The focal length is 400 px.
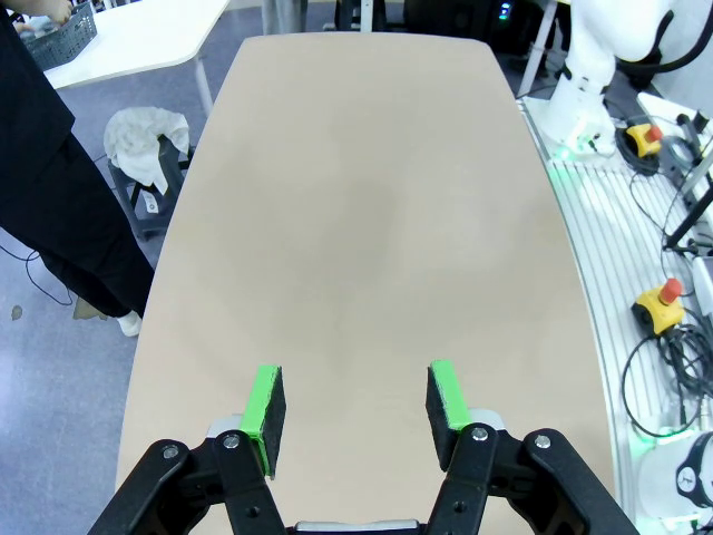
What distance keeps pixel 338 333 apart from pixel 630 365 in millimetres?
532

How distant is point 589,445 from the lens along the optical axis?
0.403 meters

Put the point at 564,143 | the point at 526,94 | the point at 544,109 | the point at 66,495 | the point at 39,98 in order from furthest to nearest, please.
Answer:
the point at 526,94, the point at 66,495, the point at 544,109, the point at 564,143, the point at 39,98

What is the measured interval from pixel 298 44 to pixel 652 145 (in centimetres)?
93.3

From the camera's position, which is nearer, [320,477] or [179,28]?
[320,477]

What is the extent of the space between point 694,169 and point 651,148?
153 mm

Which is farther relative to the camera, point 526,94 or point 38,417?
point 526,94

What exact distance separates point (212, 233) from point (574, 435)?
551 millimetres

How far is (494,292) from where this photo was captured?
0.508 meters

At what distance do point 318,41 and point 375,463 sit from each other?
0.870 m

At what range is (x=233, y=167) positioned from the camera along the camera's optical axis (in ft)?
2.031

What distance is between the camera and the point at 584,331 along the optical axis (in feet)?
1.569

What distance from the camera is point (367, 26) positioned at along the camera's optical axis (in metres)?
1.630

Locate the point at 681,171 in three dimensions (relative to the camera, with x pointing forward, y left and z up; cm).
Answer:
(80.6, -88.1, 28.1)

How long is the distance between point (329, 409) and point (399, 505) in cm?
13.2

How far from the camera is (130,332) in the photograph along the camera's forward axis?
53.93 inches

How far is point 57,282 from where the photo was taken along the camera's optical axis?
1.507 metres

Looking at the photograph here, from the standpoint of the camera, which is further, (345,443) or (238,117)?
(238,117)

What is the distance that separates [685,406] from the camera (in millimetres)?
526

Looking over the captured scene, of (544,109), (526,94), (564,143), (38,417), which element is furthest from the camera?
(526,94)

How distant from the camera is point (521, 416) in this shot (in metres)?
0.427

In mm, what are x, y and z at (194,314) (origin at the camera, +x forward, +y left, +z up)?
(488, 205, -50)

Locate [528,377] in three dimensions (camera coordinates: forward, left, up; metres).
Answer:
(0.450, -0.212, -0.124)
